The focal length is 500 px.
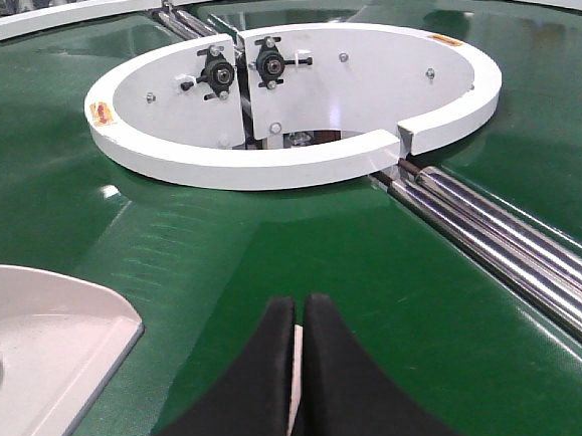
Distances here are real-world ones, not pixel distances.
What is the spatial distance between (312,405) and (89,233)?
0.474 metres

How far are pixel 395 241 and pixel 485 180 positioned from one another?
0.168 meters

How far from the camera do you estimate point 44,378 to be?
0.378 metres

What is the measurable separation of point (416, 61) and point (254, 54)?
32.4 cm

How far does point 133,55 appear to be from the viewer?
3.451 ft

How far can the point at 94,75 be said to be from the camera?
3.126 ft

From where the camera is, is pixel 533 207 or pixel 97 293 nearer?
pixel 97 293

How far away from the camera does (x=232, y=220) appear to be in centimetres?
53.3

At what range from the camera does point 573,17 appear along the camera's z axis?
1.152 metres

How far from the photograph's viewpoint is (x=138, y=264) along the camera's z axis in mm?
484

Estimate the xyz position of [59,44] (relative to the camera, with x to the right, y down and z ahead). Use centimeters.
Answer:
(-52.8, -39.8, 115.1)

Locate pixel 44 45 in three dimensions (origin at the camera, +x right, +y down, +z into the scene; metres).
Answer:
(-0.562, -0.395, 1.149)

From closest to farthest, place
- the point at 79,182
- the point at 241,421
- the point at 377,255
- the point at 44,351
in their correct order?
1. the point at 241,421
2. the point at 44,351
3. the point at 377,255
4. the point at 79,182

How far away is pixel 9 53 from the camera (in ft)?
3.632

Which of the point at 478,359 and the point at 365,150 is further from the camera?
the point at 365,150

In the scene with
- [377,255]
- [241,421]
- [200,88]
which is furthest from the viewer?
[200,88]

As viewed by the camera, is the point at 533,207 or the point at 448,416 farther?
the point at 533,207

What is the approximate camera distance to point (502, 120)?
71.2 centimetres

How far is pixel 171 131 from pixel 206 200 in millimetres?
424

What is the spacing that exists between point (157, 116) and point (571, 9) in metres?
1.039

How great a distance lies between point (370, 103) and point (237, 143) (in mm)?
303

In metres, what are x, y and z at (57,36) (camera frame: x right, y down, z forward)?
(-0.562, -0.439, 1.213)

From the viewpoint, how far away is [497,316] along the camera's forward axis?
0.403 m
